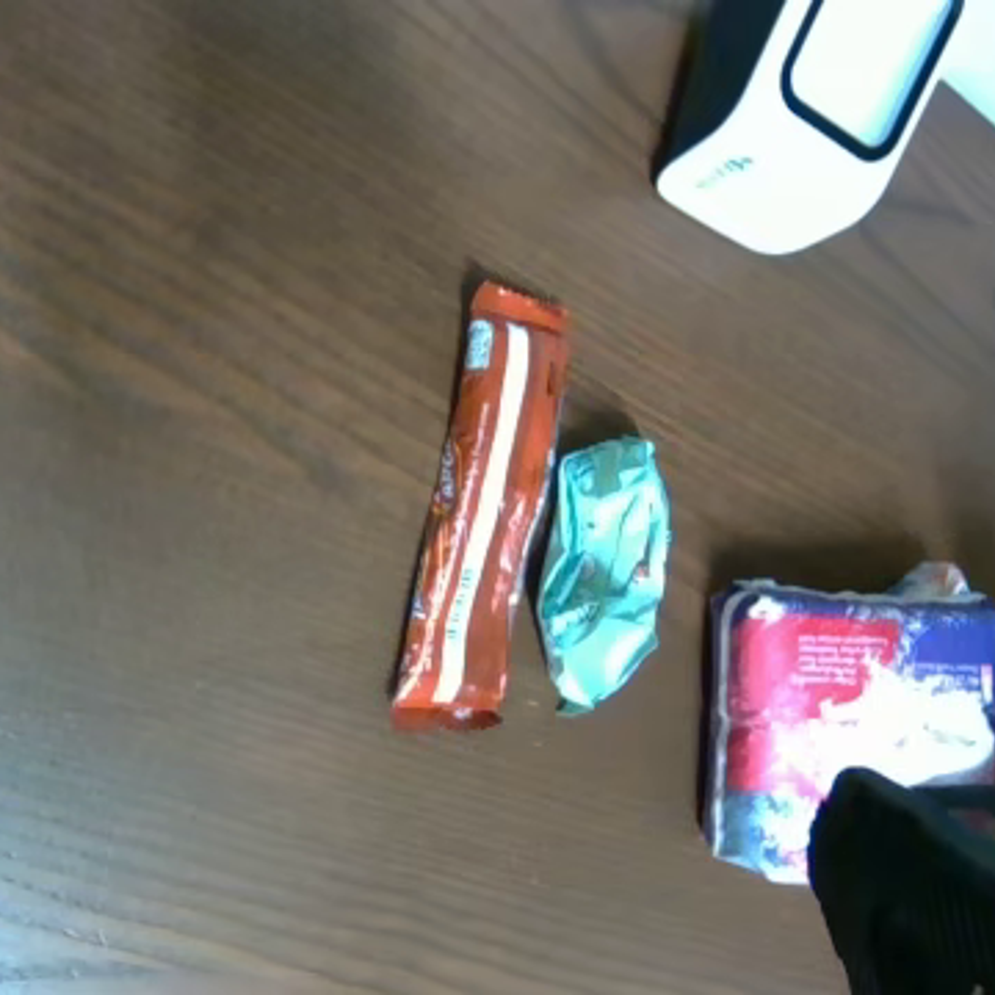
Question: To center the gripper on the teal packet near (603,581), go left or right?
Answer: right

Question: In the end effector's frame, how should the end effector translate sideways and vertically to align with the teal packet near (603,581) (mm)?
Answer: 90 mm to the right, then 116 mm down

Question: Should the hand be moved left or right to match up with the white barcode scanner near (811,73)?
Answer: right

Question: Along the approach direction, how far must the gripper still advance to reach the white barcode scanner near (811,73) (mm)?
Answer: 323 mm

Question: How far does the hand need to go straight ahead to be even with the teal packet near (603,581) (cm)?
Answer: 23.9 cm

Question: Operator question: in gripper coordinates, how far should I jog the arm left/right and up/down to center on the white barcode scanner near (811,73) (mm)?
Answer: 171 mm to the right, then 69 mm up

